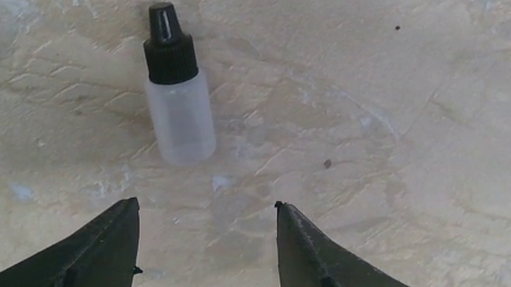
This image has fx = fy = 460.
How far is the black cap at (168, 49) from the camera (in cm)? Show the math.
Actual span: about 2.5 cm
Edges: (161, 4), (175, 84)
Apparent span = sqrt((175 - 161)^2 + (84 - 4)^2) = 81 px
Depth = focal length * actual span / apparent span = 460 * 2.5 / 81 = 14.2 cm
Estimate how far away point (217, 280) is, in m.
0.217
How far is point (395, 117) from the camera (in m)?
0.200
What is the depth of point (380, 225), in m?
0.233
